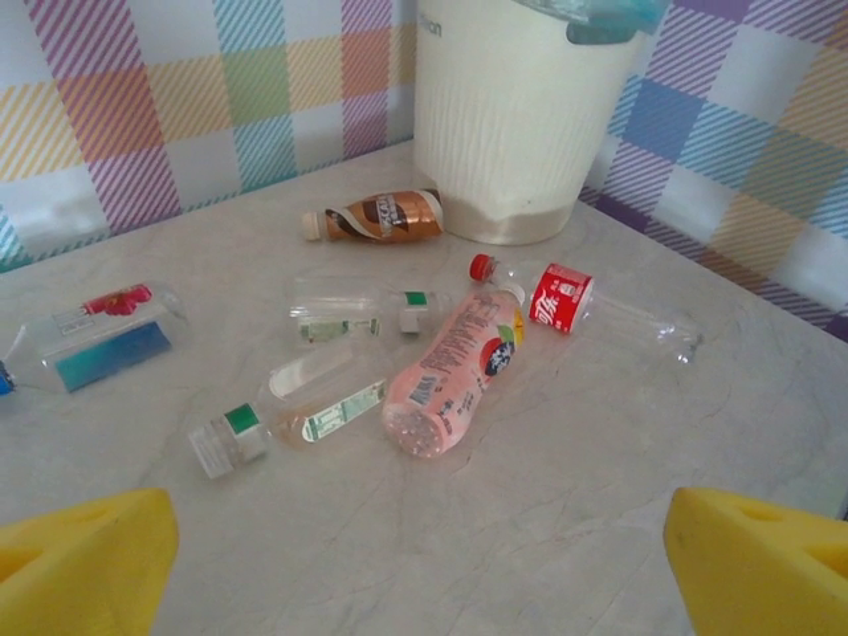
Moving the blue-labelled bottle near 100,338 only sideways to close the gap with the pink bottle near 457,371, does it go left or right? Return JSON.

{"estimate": "right"}

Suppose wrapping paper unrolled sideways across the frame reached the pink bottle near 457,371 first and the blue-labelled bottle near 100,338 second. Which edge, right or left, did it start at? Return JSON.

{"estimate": "right"}

